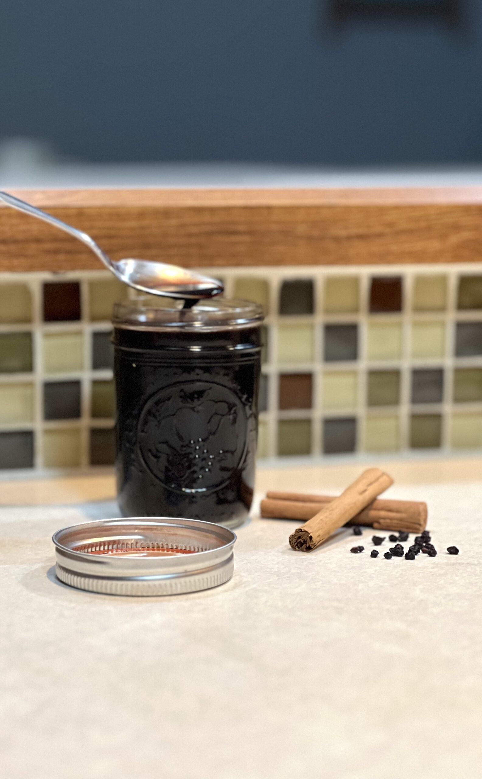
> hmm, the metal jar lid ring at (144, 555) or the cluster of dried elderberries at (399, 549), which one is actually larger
the metal jar lid ring
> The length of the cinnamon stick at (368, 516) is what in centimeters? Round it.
approximately 8 centimeters
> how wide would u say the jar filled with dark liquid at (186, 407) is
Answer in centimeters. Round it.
approximately 6 centimeters
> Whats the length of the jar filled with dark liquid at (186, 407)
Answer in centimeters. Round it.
approximately 10 centimeters
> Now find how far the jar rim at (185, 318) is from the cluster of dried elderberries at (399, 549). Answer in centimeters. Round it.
approximately 14 centimeters
